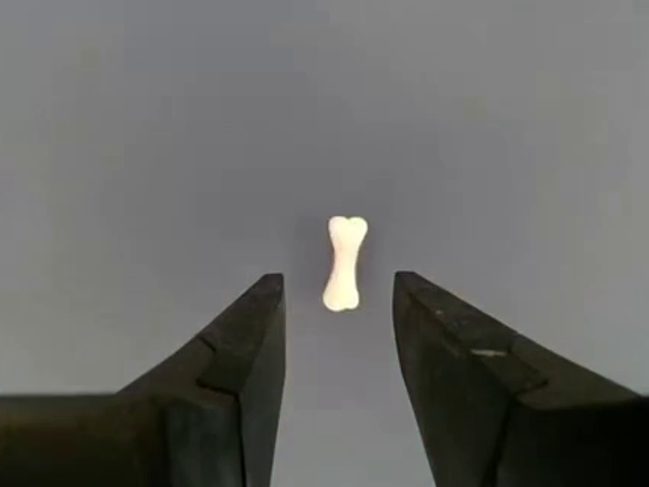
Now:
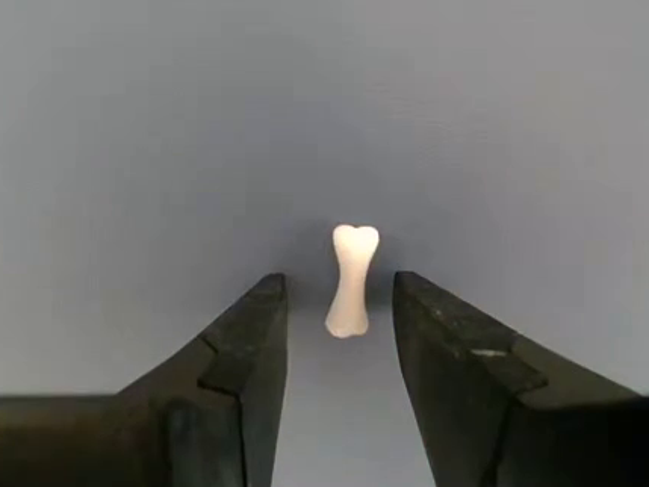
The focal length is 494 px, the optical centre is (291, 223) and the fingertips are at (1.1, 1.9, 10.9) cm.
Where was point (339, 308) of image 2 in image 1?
[334, 286]
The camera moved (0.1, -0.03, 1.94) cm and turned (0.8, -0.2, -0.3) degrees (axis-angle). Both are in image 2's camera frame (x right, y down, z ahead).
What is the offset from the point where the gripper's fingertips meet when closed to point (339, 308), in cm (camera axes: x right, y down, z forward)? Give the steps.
In image 1: (334, 286)
Lens distortion: small
Corrected for the turn = (334, 286) rotated by (-0.8, 0.2, 0.3) degrees = (335, 293)
Shift in y = 293 − 308 = -15 px
Pixels from centre = 293 − 223 = 70 px
Depth = (focal length × move down − pixels from centre × move ahead) / shift = (494 × (-0.03) − 70 × 1.94) / (-15) = (-14.82 − 135.8) / (-15) = -150.62 / (-15) = 10.0 cm
Right of the camera = (x − centre x) × depth / focal length = (339 − 291) × 10.0 / 494 = 1.0 cm
Down from the camera = (y − centre y) × depth / focal length = (308 − 223) × 10.0 / 494 = 1.7 cm
Offset = (right, down, depth) − fingertips = (1.0, 1.7, 10.0) − (1.1, 1.9, 10.9) = (-0.1, -0.2, -0.9) cm
Would closing now pinch that exact spot? yes
